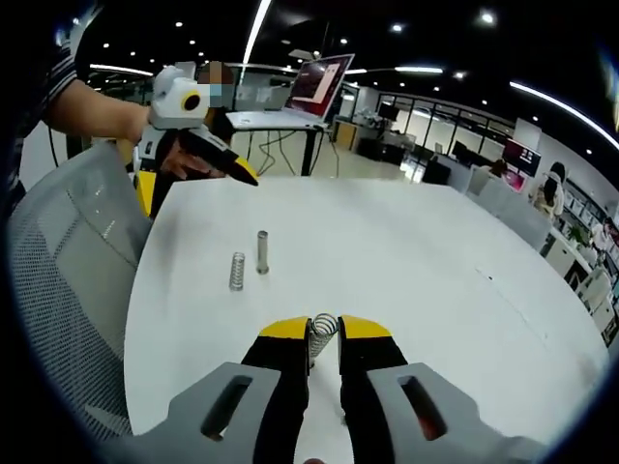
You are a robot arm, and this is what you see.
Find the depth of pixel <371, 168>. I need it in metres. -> Pixel <371, 168> has a depth from the camera of 3.913 metres.
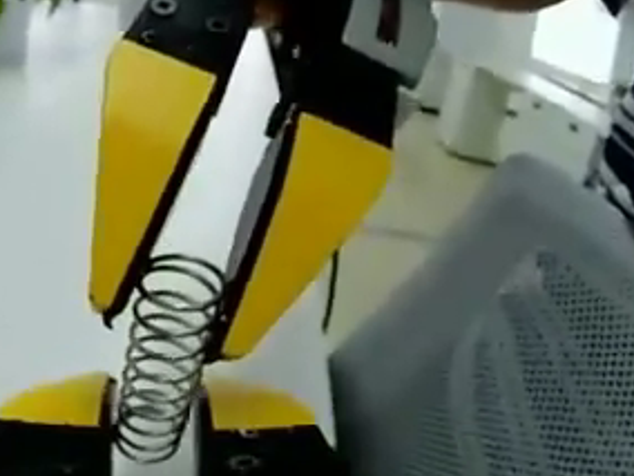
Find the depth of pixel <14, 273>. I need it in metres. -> Pixel <14, 273> has a depth from the camera of 0.264 metres.
